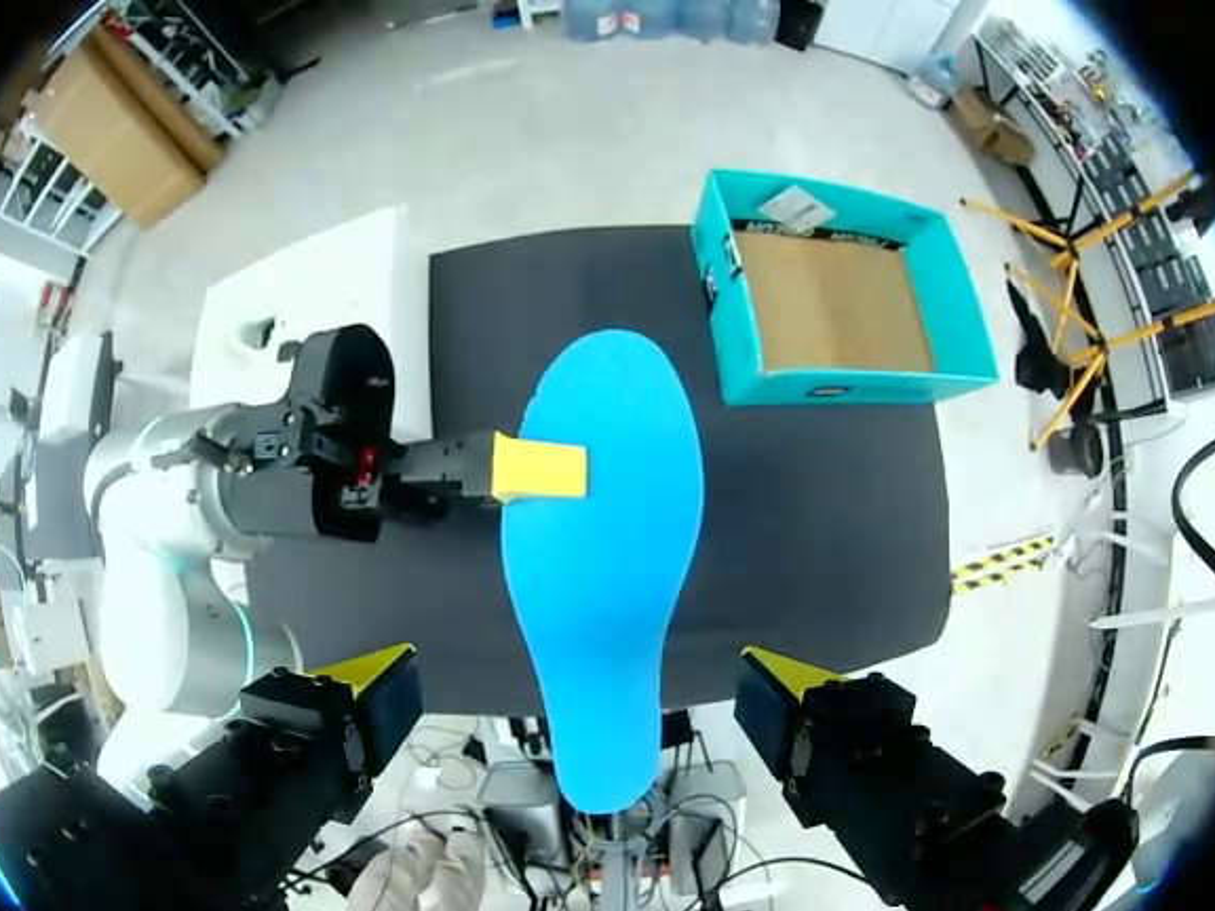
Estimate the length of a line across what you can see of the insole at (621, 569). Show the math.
True span ≈ 8.0 cm
Endpoints: (508, 587), (693, 558)
Span in pixels = √((693 - 508)² + (587 - 558)²) = 187 px
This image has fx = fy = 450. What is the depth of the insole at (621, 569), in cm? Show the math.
Depth = focal length × true span / span in pixels = 450 × 8.0 / 187 = 19.3 cm
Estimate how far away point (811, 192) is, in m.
0.446
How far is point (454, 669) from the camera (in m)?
0.595
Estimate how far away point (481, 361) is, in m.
0.598
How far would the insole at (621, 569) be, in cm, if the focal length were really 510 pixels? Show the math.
Depth = focal length × true span / span in pixels = 510 × 8.0 / 187 = 21.8 cm
